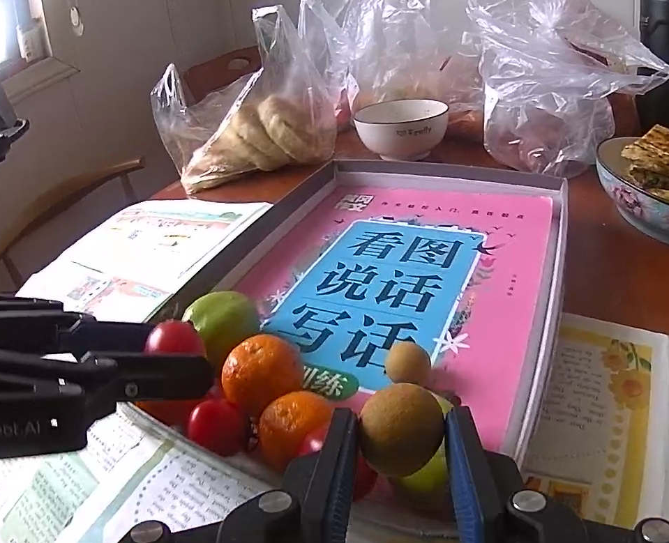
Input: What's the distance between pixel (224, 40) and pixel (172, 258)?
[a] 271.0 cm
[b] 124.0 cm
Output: [b]
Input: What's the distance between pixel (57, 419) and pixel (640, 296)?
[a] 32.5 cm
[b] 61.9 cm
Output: [a]
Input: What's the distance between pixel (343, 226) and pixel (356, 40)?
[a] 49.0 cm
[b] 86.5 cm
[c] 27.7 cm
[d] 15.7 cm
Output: [c]
